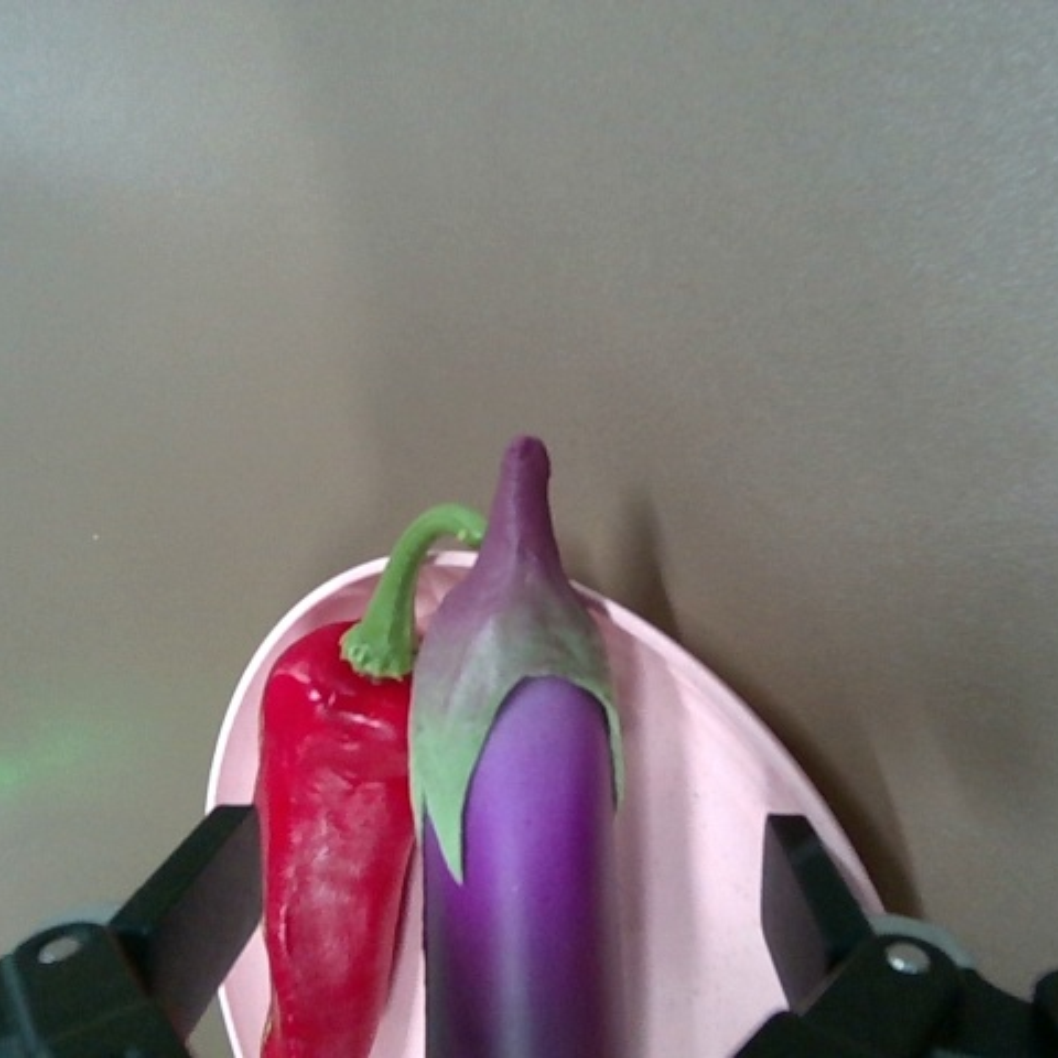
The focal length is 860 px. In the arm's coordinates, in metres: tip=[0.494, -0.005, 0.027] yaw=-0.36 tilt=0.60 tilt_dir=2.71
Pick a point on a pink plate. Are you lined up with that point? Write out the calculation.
Pink plate: at (704, 761)
Spot straight below the gripper: (513, 861)
Offset right in the picture: about 0.026 m
Offset up in the picture: about 0.015 m
Picture right, in the arm's axes = (cos(yaw), sin(yaw)) = (cos(-0.36), sin(-0.36)) = (0.936, -0.352)
Picture up, in the arm's axes = (-sin(yaw), cos(yaw)) = (0.352, 0.936)
Move = offset right * picture right + offset up * picture up = 0.026 * (0.936, -0.352) + 0.015 * (0.352, 0.936) = (0.030, 0.005) m
Target = tip + move = (0.494, -0.005) + (0.030, 0.005) = (0.524, 0.000) m
Length of the move = sqrt(0.030^2 + 0.005^2) = 0.030 m
Lined up (within 0.02 m)? 0.030 >= 0.02, so no
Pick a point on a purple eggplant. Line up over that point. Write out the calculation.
Purple eggplant: at (512, 737)
Spot straight below the gripper: (513, 861)
Offset right in the picture: about 0.017 m
Offset up in the picture: about 0.032 m
Picture right, in the arm's axes = (cos(yaw), sin(yaw)) = (cos(-0.36), sin(-0.36)) = (0.936, -0.352)
Picture up, in the arm's axes = (-sin(yaw), cos(yaw)) = (0.352, 0.936)
Move = offset right * picture right + offset up * picture up = 0.017 * (0.936, -0.352) + 0.032 * (0.352, 0.936) = (0.027, 0.024) m
Target = tip + move = (0.494, -0.005) + (0.027, 0.024) = (0.521, 0.019) m
Length of the move = sqrt(0.027^2 + 0.024^2) = 0.036 m
Lined up before moving (within 0.02 m)? 0.036 >= 0.02, so no
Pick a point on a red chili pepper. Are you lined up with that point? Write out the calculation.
Red chili pepper: at (331, 781)
Spot straight below the gripper: (513, 861)
Offset right in the picture: about -0.051 m
Offset up in the picture: about 0.007 m
Picture right, in the arm's axes = (cos(yaw), sin(yaw)) = (cos(-0.36), sin(-0.36)) = (0.936, -0.352)
Picture up, in the arm's axes = (-sin(yaw), cos(yaw)) = (0.352, 0.936)
Move = offset right * picture right + offset up * picture up = -0.051 * (0.936, -0.352) + 0.007 * (0.352, 0.936) = (-0.045, 0.025) m
Target = tip + move = (0.494, -0.005) + (-0.045, 0.025) = (0.449, 0.020) m
Length of the move = sqrt((-0.045)^2 + 0.025^2) = 0.051 m
Lined up (within 0.02 m)? 0.051 >= 0.02, so no
